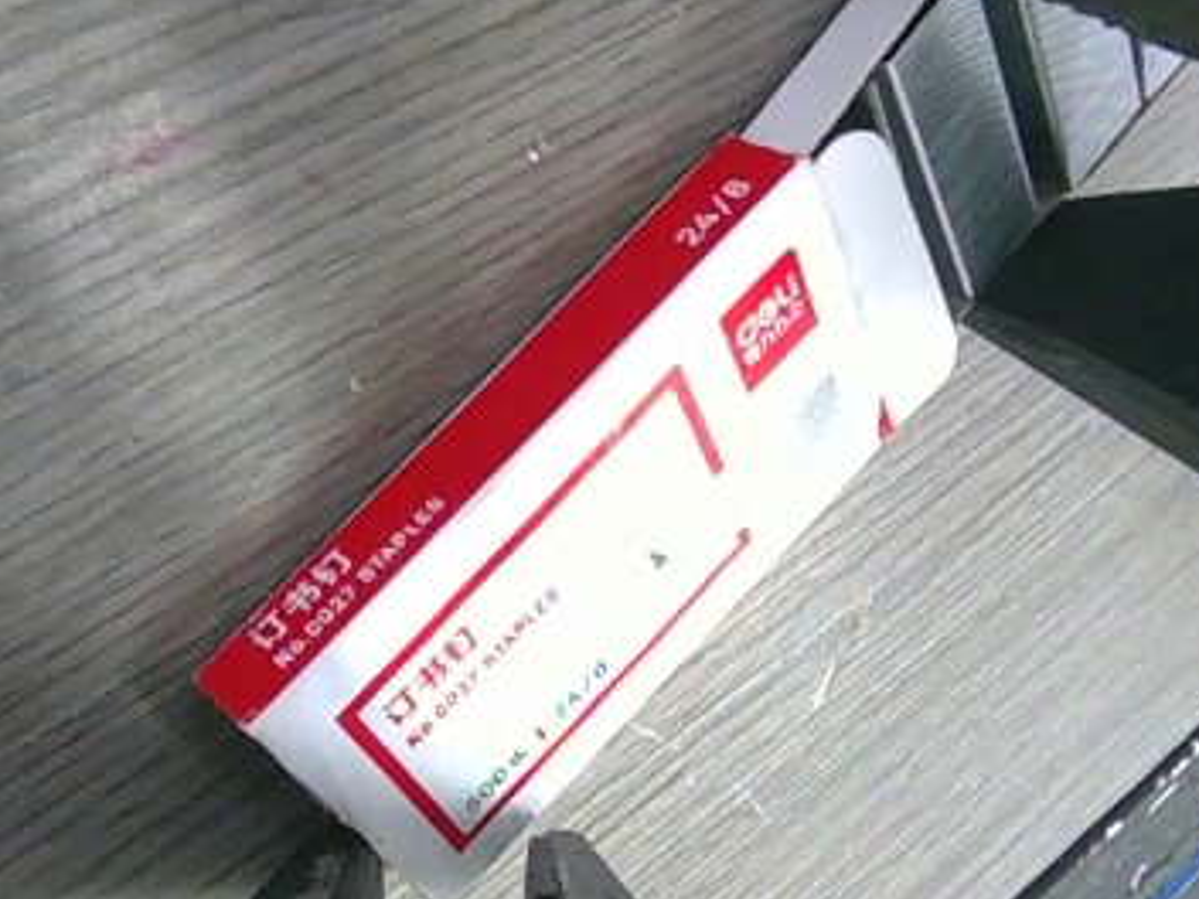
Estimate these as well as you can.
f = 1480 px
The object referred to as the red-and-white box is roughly 7.8 cm long.
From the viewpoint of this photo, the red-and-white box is 12.7 cm away.
